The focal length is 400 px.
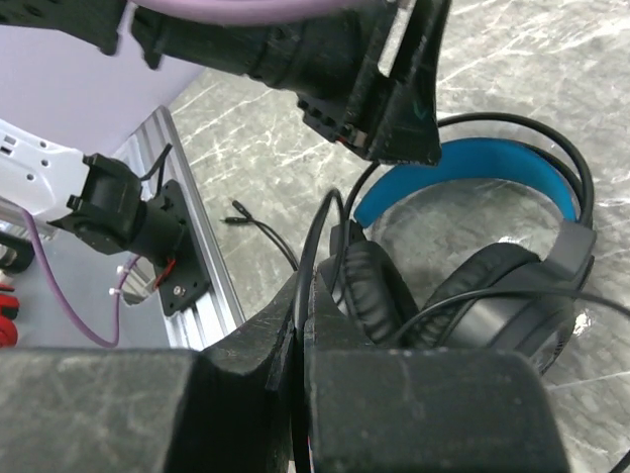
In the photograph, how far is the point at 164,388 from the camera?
0.105 ft

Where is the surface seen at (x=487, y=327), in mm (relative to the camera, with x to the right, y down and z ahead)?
(83, 44, 191)

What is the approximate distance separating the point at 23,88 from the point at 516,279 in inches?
27.55

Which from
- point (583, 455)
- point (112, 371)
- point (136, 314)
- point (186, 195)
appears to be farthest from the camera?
point (186, 195)

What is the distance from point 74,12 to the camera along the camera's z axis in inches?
6.76

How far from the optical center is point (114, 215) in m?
0.402

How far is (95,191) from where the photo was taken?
1.288 ft

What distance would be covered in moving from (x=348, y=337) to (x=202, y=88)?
2.103 ft

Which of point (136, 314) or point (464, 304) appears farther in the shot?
point (136, 314)

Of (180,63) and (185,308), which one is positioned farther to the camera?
(180,63)

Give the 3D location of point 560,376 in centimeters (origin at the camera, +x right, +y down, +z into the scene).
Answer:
(15.8, 9.0, 25.2)

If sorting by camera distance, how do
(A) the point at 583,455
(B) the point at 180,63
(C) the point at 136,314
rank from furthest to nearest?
1. (B) the point at 180,63
2. (C) the point at 136,314
3. (A) the point at 583,455

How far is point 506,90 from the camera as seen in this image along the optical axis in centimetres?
34.8

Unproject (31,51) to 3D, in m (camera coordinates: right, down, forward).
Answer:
(-0.398, -0.261, 0.555)

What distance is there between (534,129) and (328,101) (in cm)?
16.2

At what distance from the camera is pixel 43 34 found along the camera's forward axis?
1.801 ft

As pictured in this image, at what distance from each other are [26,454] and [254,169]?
1.560 ft

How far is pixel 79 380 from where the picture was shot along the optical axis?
3.2 centimetres

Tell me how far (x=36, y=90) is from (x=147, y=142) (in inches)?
6.55

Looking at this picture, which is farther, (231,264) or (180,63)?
(180,63)

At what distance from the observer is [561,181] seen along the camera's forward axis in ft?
0.837

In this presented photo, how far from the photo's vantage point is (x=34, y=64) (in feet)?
1.862

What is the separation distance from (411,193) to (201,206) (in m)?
0.288
